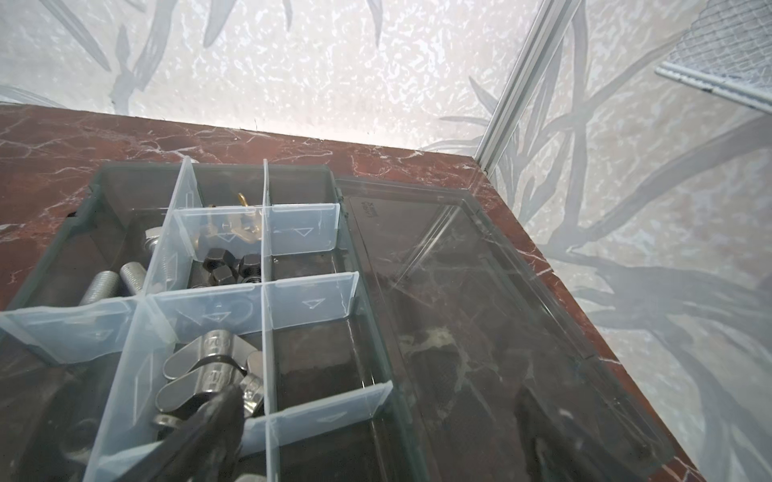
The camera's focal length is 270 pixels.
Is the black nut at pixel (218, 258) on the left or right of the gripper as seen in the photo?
Left

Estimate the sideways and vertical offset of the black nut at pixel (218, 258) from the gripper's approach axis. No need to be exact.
13 centimeters left, 2 centimeters down

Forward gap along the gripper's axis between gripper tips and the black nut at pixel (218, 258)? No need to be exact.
Approximately 13 centimeters

